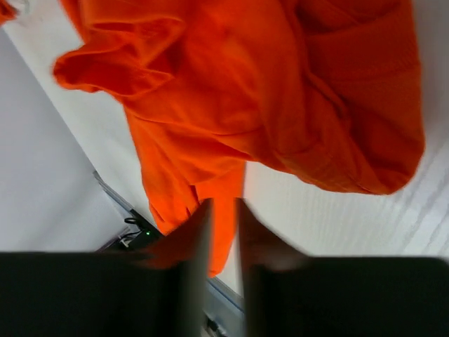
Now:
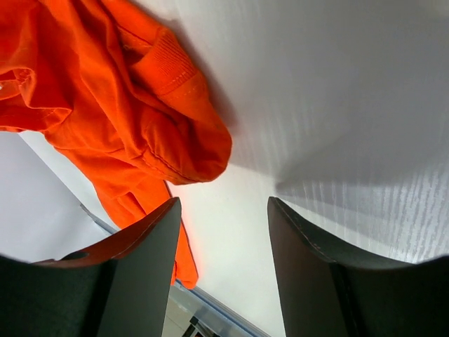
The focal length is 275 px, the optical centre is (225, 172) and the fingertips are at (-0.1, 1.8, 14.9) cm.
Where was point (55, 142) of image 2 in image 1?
[139, 110]
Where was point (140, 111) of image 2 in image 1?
[312, 96]
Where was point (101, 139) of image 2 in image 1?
[213, 118]
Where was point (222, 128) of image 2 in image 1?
[421, 134]
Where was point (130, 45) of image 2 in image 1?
[309, 11]
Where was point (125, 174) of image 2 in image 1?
[220, 161]
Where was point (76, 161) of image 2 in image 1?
[162, 137]
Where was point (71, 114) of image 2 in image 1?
[172, 82]
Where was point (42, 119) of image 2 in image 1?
[129, 82]
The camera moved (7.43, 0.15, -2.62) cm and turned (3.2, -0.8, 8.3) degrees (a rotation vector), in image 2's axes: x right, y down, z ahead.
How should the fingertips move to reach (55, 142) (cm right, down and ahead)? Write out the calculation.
In image 1: (139, 110)
Lens distortion: small
With the camera's turn undone = (139, 110) rotated by (-3.2, 0.8, -8.3) degrees = (137, 139)
Disparity in x = 137 - 55 = 82 px
Pixels from centre = 137 - 225 = -88 px
Depth = (focal length * move right - pixels from centre * move ahead) / disparity = (275 * 7.43 - (-88) * (-2.62)) / 82 = (2043.25 - 230.56) / 82 = 1812.69 / 82 = 22.1 cm
Right of the camera = (x - centre x) * depth / focal length = (55 - 225) * 22.1 / 275 = -13.7 cm
Down from the camera = (y - centre y) * depth / focal length = (142 - 172) * 22.1 / 275 = -2.4 cm
Offset = (right, down, depth) - fingertips = (-13.7, -2.4, 22.1) - (-0.1, 1.8, 14.9) = (-13.6, -4.2, 7.2) cm
Between the fingers? no
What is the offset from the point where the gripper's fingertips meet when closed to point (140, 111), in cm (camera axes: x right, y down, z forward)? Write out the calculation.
In image 1: (312, 96)
Lens distortion: small
With the camera's turn undone = (312, 96) rotated by (-3.2, 0.8, -8.3) degrees = (304, 100)
Disparity in x = 304 - 140 = 164 px
Pixels from centre = 304 - 225 = 79 px
Depth = (focal length * move right - pixels from centre * move ahead) / disparity = (275 * 7.43 - 79 * (-2.62)) / 164 = (2043.25 - (-206.98)) / 164 = 2250.23 / 164 = 13.7 cm
Right of the camera = (x - centre x) * depth / focal length = (140 - 225) * 13.7 / 275 = -4.2 cm
Down from the camera = (y - centre y) * depth / focal length = (111 - 172) * 13.7 / 275 = -3.0 cm
Offset = (right, down, depth) - fingertips = (-4.2, -3.0, 13.7) - (-0.1, 1.8, 14.9) = (-4.1, -4.8, -1.2) cm
Between the fingers? no
